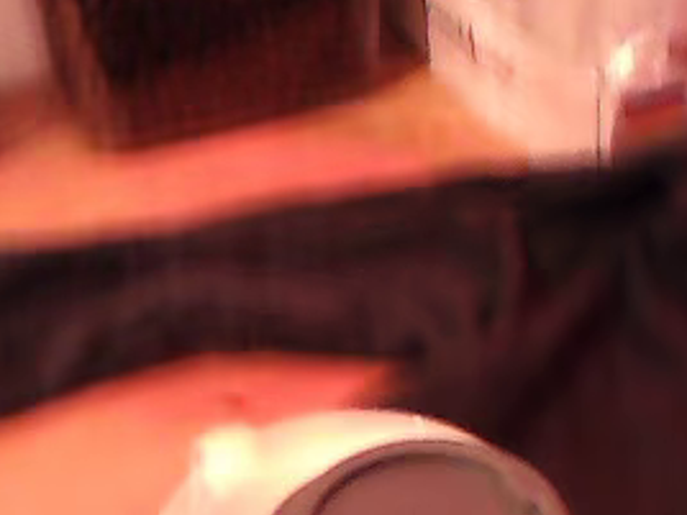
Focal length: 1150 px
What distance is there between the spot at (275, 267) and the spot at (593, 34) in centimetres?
14.7cm

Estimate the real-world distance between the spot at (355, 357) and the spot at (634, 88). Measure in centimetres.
14.7cm

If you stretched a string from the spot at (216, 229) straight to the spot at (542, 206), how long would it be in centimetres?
12.0cm

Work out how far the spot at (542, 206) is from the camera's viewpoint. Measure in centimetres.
39.4cm

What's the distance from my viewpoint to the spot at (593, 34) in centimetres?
44.2cm

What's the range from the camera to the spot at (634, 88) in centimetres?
43.5cm

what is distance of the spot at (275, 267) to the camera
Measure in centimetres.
41.6cm

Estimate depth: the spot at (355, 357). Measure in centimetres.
39.2cm

